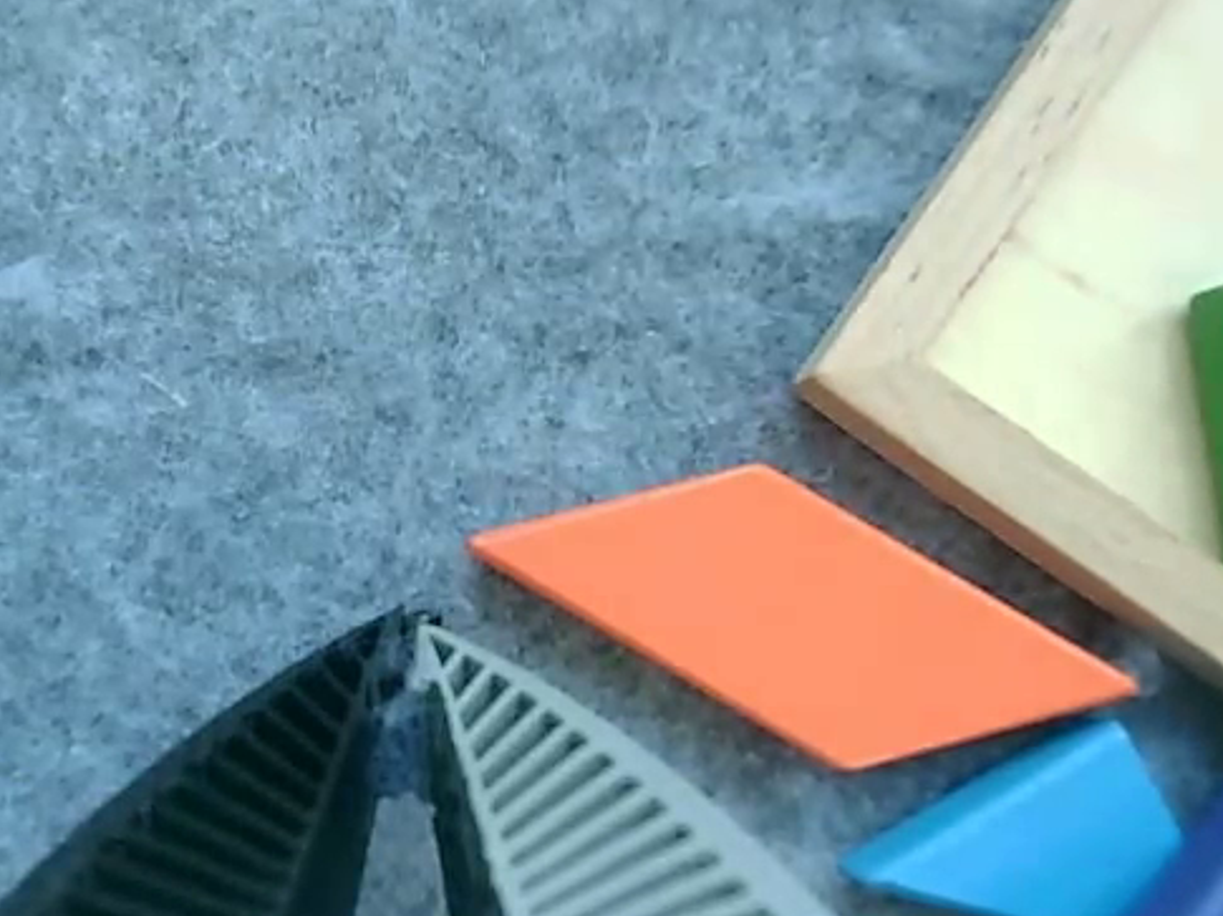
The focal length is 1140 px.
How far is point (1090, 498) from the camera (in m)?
0.126
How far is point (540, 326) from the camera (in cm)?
13.5
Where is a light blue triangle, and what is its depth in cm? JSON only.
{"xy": [1060, 836], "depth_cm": 12.2}
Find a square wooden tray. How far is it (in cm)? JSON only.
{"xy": [1004, 357], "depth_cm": 13.2}
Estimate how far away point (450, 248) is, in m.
0.136
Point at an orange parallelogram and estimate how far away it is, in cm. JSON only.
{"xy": [868, 654], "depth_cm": 12.4}
